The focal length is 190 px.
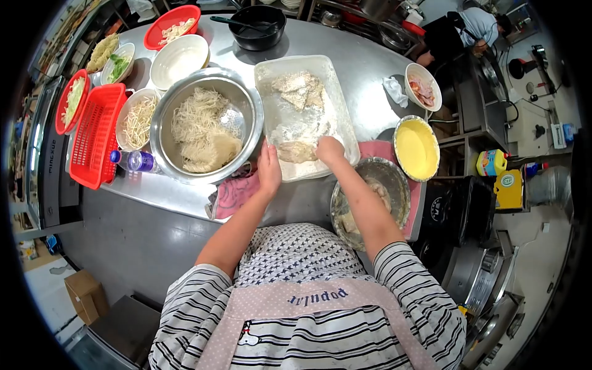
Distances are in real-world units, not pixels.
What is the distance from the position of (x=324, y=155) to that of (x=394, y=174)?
0.861ft

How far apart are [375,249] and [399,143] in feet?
1.454

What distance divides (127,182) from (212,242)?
53.7 centimetres

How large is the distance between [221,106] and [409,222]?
81.8cm

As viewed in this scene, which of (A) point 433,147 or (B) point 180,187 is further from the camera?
(A) point 433,147

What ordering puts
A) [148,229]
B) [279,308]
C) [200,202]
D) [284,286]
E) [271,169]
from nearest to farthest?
[279,308] → [284,286] → [271,169] → [200,202] → [148,229]

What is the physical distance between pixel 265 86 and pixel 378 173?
479 millimetres

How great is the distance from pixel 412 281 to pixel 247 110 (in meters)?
0.610

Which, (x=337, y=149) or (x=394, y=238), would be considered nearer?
(x=394, y=238)

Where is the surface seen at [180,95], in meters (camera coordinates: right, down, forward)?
(-0.354, -0.250, 0.458)

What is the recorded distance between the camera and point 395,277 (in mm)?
245

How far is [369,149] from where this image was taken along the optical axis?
63.3cm

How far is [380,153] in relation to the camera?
2.067 feet

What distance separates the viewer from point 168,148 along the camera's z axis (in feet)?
1.576

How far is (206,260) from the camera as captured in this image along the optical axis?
1.000 ft

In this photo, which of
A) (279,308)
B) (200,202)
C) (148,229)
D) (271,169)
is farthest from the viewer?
(148,229)

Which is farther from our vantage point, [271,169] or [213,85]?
[213,85]

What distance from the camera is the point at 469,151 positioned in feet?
3.270

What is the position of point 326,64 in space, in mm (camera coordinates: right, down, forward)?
(95, -365, 530)

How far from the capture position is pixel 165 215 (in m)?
1.200

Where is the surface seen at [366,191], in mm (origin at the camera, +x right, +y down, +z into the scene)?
(150, 31, 394)

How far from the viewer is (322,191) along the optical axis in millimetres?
687

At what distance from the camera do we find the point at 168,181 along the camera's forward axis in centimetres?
52.9
